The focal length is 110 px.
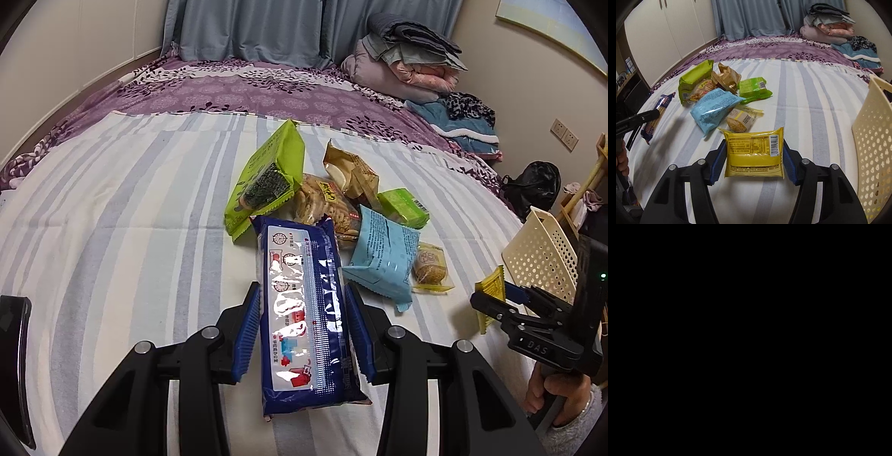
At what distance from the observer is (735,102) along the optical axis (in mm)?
192

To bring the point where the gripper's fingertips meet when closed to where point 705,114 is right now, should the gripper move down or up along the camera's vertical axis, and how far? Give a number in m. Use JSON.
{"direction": "up", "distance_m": 0.034}

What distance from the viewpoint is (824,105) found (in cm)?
18.3

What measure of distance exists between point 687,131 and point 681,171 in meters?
0.163

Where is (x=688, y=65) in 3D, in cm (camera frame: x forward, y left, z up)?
(81.2, 63.7, 46.4)

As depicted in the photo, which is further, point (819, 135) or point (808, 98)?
point (808, 98)

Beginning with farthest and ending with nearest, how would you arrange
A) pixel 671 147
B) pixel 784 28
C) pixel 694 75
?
pixel 784 28 → pixel 694 75 → pixel 671 147

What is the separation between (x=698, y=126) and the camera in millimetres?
202

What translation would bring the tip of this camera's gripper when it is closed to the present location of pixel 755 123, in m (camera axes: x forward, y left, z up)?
(0.055, -0.002, 0.019)

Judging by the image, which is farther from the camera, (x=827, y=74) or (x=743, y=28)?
(x=743, y=28)

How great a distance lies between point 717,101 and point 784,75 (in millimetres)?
209

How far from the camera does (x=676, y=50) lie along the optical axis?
2.230 ft

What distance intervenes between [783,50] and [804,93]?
625 millimetres

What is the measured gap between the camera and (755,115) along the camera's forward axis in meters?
0.194

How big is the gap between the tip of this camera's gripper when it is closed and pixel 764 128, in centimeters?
4.9

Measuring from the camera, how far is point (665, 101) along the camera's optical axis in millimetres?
158

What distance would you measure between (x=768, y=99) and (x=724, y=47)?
1125 mm

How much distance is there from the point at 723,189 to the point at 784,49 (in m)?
0.894

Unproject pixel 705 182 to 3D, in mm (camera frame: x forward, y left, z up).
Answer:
(57, 34, -48)

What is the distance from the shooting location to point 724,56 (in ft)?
2.510

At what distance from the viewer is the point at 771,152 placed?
0.101 m

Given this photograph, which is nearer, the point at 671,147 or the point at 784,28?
the point at 671,147

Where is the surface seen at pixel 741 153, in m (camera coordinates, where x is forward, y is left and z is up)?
(0.104, 0.012, -0.041)

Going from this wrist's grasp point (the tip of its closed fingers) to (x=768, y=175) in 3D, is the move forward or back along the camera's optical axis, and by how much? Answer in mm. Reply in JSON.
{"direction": "back", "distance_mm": 33}

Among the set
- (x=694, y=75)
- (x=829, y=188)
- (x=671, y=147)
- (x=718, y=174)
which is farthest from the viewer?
(x=694, y=75)

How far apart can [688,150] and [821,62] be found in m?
0.765

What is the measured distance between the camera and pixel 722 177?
0.413 feet
